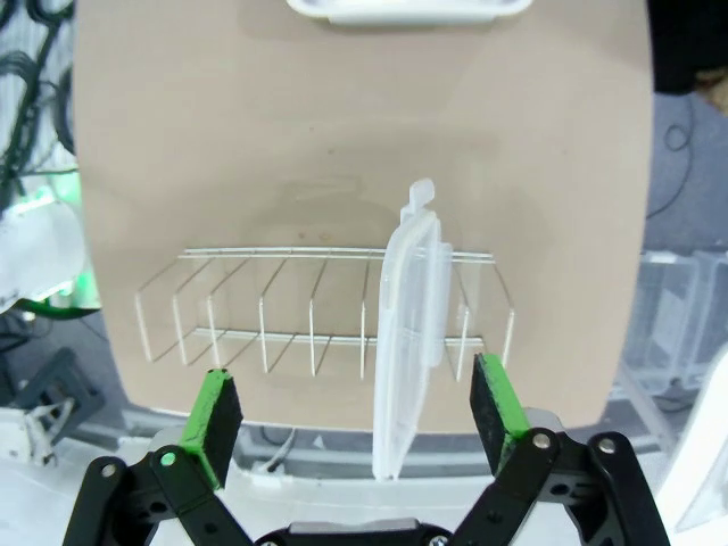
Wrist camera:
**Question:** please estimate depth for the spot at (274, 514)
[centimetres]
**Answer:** 143.4 centimeters

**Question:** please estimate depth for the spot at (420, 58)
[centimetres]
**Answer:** 31.7 centimeters

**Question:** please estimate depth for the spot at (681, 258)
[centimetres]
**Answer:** 113.2 centimeters

